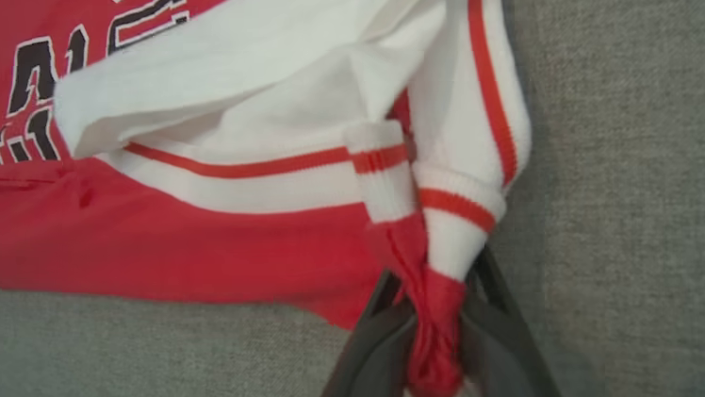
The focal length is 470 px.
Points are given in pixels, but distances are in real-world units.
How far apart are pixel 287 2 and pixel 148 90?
5.0 cm

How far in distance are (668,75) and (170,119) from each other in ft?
0.42

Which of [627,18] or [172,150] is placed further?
[172,150]

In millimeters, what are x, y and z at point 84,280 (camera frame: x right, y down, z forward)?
(-101, 31, 192)

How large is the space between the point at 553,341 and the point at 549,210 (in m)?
0.03

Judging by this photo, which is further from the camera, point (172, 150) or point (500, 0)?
point (172, 150)

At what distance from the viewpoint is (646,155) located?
0.09m

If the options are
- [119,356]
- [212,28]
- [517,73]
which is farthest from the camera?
[119,356]

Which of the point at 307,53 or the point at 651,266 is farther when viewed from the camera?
the point at 307,53

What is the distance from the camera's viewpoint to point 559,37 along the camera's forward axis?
0.10 m

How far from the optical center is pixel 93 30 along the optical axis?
215 millimetres

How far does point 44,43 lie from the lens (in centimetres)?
24.3

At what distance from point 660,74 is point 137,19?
0.19m

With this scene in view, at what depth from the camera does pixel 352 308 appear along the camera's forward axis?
0.404 feet

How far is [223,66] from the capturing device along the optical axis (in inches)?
5.23

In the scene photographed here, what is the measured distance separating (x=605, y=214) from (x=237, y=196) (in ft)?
0.32

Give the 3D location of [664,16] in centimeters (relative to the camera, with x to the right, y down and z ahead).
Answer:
(6.8, -4.0, 9.3)

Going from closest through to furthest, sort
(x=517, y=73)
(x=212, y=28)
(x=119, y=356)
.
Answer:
(x=517, y=73) → (x=212, y=28) → (x=119, y=356)

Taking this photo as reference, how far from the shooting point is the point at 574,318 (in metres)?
0.10

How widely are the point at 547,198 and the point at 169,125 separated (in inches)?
4.42

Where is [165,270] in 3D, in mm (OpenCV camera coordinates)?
(-60, 23, 161)

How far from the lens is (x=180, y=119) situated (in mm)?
140

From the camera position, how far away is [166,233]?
15.6 centimetres
